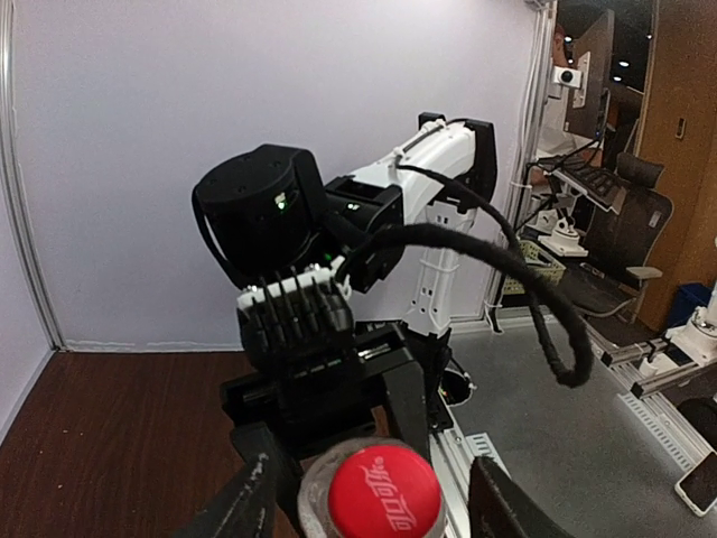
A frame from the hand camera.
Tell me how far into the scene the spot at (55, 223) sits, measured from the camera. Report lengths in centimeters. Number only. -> 55.9
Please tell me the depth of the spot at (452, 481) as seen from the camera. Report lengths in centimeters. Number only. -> 47.9
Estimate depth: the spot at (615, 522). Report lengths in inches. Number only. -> 15.3
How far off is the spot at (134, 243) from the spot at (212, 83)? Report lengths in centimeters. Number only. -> 32.8
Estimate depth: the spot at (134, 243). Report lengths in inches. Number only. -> 24.4
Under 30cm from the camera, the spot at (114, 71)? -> no
